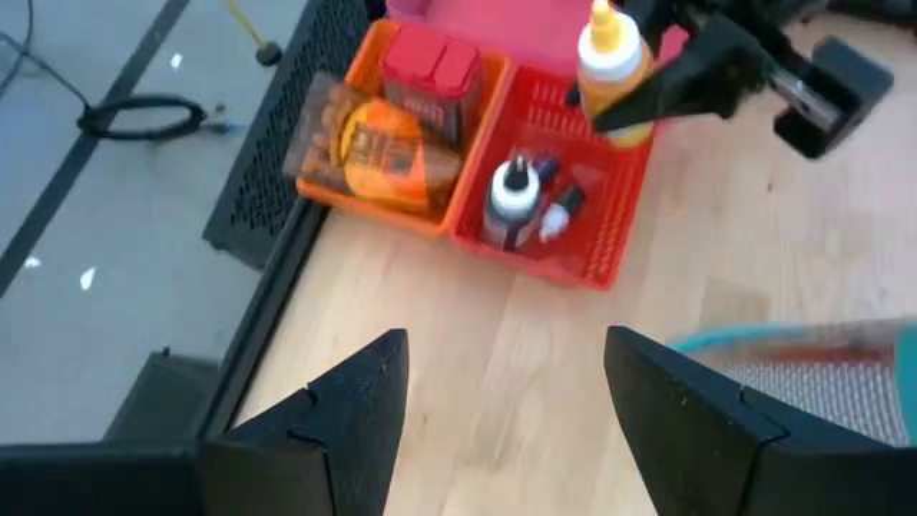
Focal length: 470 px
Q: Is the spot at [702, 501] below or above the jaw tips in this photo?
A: below
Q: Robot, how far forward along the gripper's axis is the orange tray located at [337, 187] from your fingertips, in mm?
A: ~232 mm
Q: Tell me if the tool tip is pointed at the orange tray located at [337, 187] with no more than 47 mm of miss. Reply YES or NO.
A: NO
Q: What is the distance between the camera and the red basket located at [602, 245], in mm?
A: ~332 mm
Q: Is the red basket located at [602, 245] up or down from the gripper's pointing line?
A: down
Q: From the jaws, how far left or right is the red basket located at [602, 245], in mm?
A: right 89 mm
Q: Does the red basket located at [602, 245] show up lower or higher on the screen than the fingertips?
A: higher
